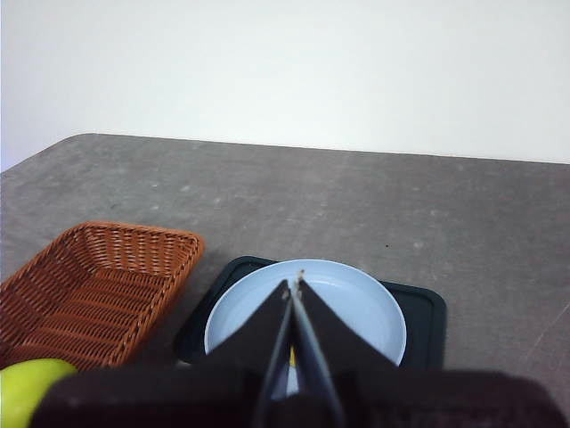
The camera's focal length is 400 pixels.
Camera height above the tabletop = 34.7cm
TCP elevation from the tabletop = 25.4cm
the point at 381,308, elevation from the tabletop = 2.2cm
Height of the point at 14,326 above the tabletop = 2.3cm
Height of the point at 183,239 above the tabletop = 5.7cm
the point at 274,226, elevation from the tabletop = 0.0cm
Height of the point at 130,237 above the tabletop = 5.3cm
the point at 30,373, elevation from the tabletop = 7.7cm
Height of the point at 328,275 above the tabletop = 2.2cm
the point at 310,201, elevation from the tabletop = 0.0cm
